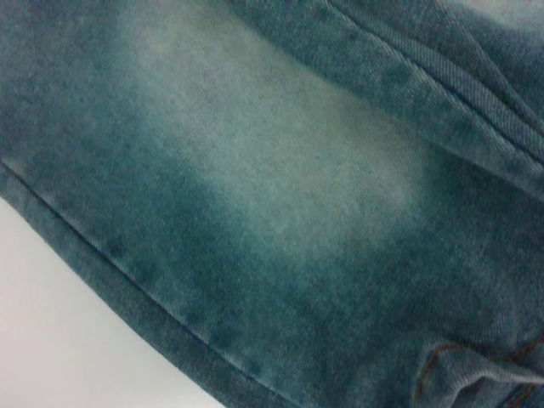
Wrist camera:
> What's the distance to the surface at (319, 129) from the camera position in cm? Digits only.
22.5
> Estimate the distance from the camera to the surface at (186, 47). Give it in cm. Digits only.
24.9
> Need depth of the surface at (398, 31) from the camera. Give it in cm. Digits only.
19.1
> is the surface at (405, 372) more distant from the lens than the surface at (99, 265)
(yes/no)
No.
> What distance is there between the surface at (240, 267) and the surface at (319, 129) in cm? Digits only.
6.9
